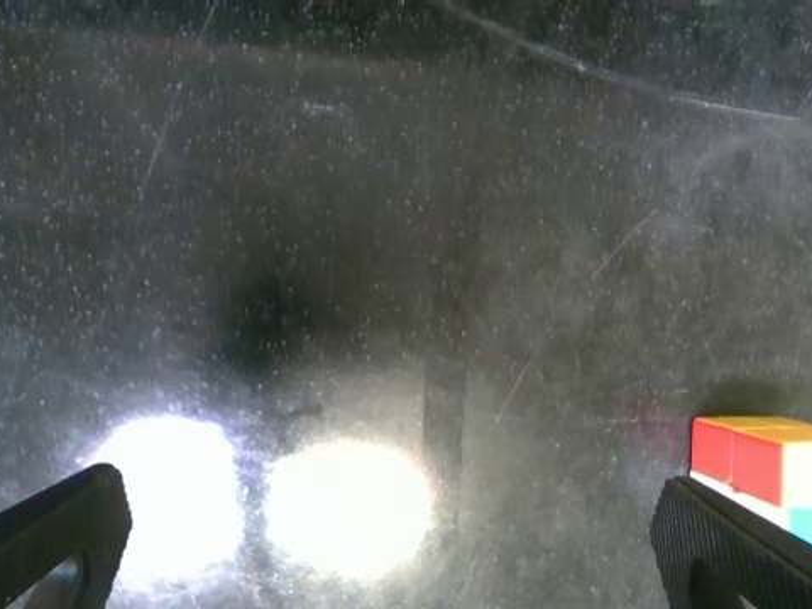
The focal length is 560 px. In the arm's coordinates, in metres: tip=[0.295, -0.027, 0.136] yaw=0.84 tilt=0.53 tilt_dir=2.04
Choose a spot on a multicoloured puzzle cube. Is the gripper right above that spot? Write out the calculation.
Multicoloured puzzle cube: pixel (802, 471)
Spot straight below the gripper: (328, 383)
Error right in the image: about 0.182 m
Error up in the image: about -0.029 m
Image right, in the arm's axes = (cos(yaw), sin(yaw)) = (cos(0.84), sin(0.84)) = (0.667, 0.745)
Image up, in the arm's axes = (-sin(yaw), cos(yaw)) = (-0.745, 0.667)
Move = error right * image right + error up * image up = 0.182 * (0.667, 0.745) + (-0.029) * (-0.745, 0.667) = (0.143, 0.116) m
Target = tip + move = (0.295, -0.027) + (0.143, 0.116) = (0.438, 0.089) m
Distance to move = sqrt(0.143^2 + 0.116^2) = 0.184 m
Lined up (within 0.02 m)? 0.184 >= 0.02, so no
